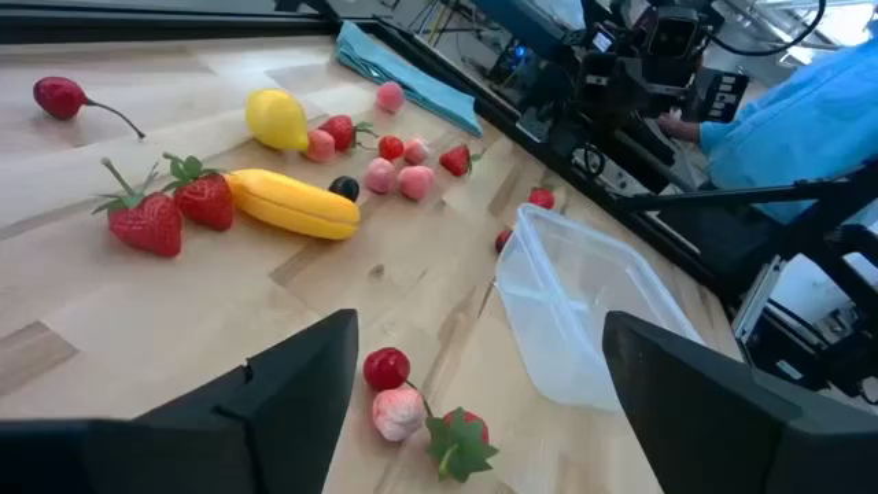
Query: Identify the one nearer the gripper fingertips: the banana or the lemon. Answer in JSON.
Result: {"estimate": "banana"}
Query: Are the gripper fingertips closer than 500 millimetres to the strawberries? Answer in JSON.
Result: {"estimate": true}
